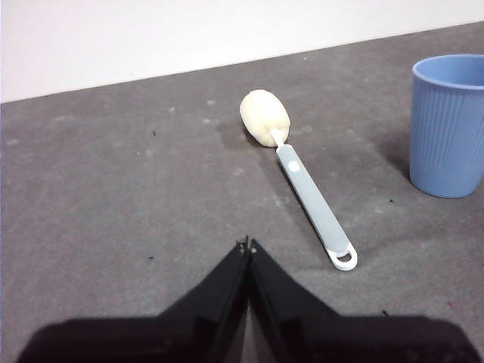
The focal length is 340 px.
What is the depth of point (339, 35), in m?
0.73
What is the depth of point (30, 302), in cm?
25.7
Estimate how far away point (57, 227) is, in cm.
32.8
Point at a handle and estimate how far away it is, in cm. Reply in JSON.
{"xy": [336, 243], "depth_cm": 26.2}
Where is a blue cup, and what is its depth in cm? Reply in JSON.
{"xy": [448, 100], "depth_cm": 25.6}
